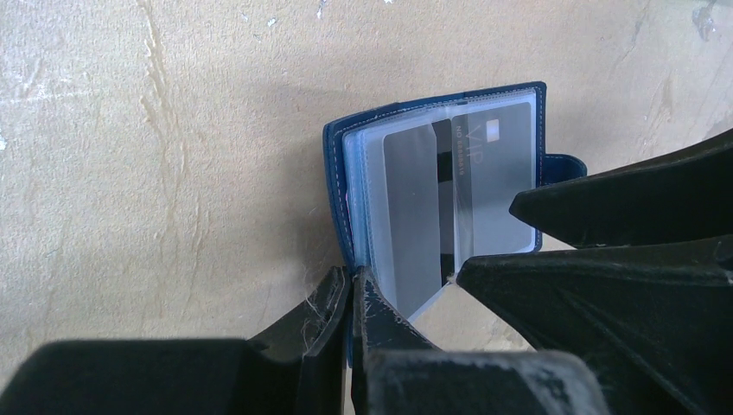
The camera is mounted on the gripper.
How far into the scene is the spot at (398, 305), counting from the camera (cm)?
about 16.8 cm
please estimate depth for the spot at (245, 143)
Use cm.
about 14.7 cm
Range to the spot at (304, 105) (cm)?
about 15.4 cm
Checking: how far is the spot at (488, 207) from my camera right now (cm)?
about 20.0 cm
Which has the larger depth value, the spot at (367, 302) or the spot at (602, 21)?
the spot at (602, 21)
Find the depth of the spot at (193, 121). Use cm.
about 13.7 cm
